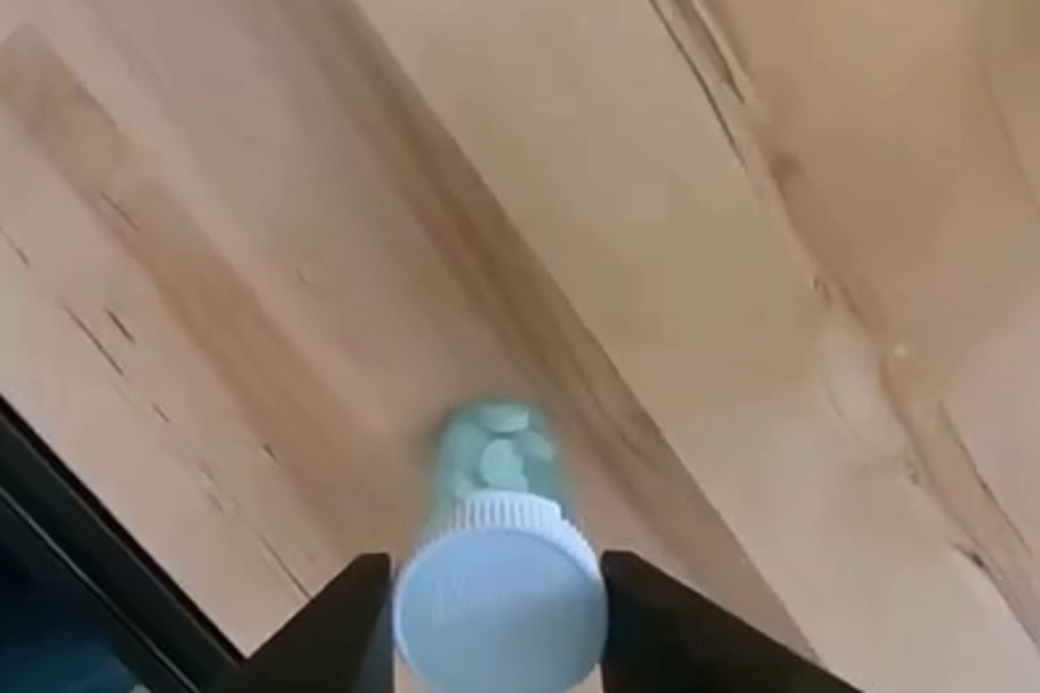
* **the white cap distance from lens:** 10cm
